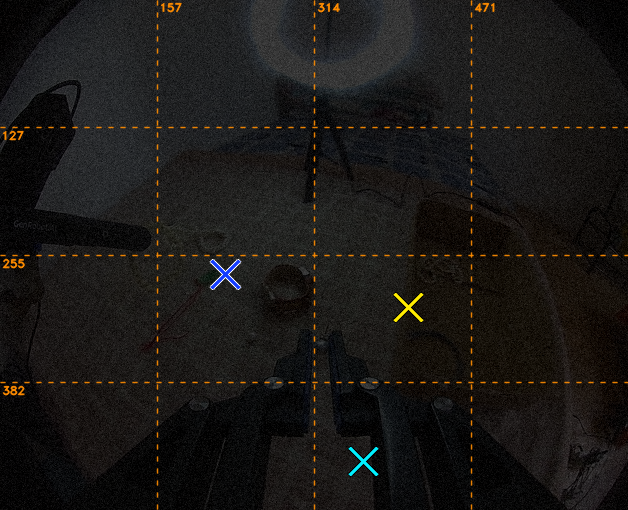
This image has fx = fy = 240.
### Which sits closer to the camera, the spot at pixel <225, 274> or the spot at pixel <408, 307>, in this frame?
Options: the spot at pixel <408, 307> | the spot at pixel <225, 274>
the spot at pixel <408, 307>

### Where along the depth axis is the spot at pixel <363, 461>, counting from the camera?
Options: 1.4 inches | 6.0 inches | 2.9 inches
6.0 inches

